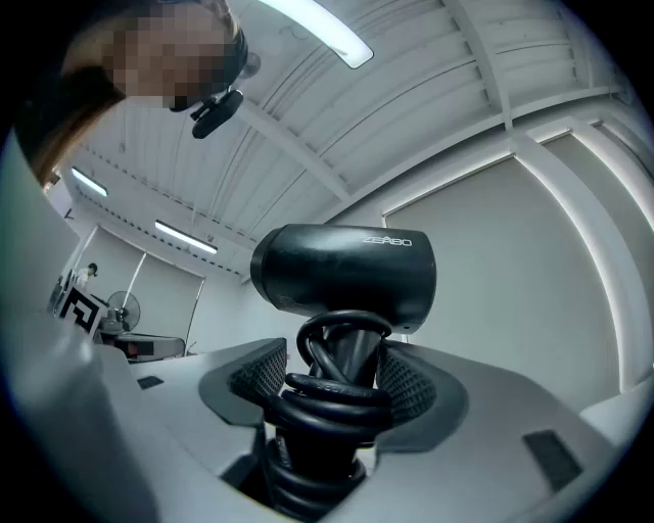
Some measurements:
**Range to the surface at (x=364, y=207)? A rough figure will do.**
198 cm

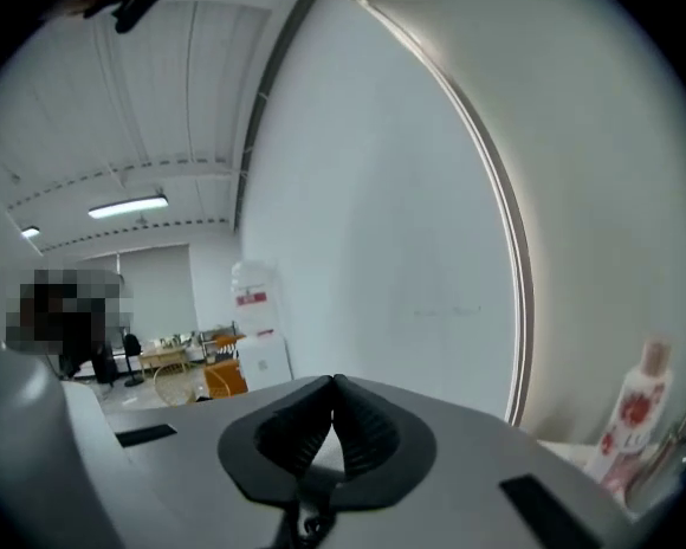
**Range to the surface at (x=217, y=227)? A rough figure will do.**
410 cm

